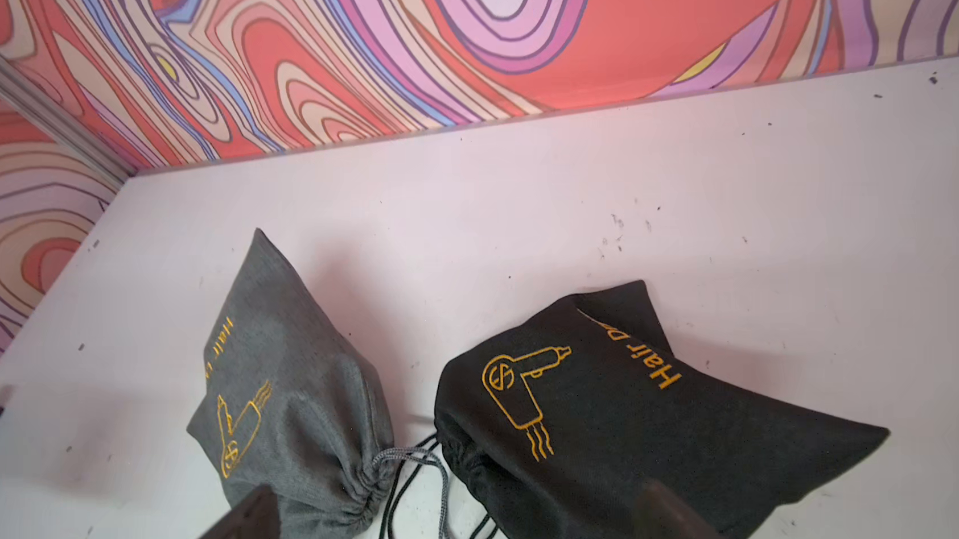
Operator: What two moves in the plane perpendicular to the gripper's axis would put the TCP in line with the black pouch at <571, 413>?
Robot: You'd move 0.068 metres right and 0.085 metres down.
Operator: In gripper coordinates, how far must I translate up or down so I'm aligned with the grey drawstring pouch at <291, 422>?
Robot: The gripper should go 0.111 metres down.
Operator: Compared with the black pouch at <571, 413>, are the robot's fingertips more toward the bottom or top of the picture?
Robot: The robot's fingertips are closer to the bottom edge than the black pouch at <571, 413>.
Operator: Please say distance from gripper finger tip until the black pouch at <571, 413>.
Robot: 0.161 metres from the fingertips.
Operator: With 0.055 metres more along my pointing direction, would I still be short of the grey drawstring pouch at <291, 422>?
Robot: Yep
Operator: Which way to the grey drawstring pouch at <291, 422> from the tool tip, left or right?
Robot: Looks like left.
